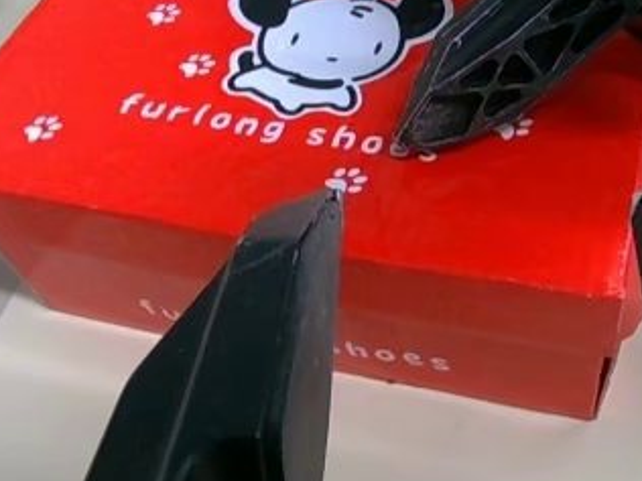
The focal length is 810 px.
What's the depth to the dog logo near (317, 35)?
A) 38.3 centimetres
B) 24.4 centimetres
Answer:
B)
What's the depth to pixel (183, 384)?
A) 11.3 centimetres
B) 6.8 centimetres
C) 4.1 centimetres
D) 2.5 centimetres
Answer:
B)
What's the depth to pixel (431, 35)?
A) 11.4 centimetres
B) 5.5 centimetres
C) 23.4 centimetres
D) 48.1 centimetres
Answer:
C)
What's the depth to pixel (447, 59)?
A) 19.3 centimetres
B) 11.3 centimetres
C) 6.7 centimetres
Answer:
A)
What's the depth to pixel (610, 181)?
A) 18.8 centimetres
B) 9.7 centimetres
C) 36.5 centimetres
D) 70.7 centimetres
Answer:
A)
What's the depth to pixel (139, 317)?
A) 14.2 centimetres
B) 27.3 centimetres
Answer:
B)
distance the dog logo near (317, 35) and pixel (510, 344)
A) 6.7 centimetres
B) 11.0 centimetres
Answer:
B)
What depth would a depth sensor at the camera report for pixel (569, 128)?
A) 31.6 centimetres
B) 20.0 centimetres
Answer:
B)
